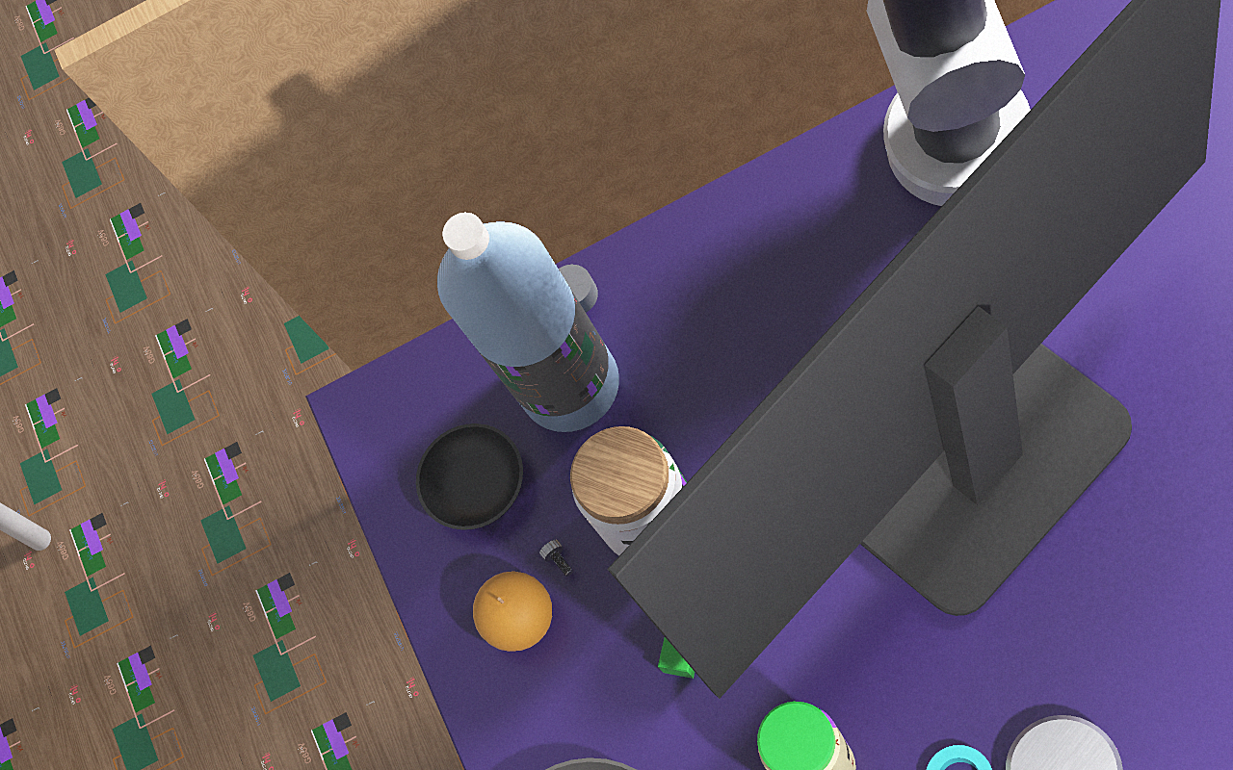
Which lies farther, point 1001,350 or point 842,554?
point 842,554

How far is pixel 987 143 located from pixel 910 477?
1.058ft

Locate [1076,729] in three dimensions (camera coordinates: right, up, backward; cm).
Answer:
(34.0, -25.5, -150.1)

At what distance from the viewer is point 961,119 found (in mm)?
1581

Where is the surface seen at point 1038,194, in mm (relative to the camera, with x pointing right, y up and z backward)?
(276, 124, -1326)

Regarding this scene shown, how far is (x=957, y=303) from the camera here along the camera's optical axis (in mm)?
1341

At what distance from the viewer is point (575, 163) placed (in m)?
2.001

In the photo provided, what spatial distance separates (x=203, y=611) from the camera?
2.443 metres

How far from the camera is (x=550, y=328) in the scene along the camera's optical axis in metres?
1.541

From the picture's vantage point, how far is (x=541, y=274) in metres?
1.501

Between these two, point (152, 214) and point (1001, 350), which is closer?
point (1001, 350)

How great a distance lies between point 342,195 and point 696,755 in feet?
2.069

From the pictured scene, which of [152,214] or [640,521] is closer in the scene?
[640,521]

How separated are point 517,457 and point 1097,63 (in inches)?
24.97

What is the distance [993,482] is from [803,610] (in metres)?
0.181

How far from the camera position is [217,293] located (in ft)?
8.516

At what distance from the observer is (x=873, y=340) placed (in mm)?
1265
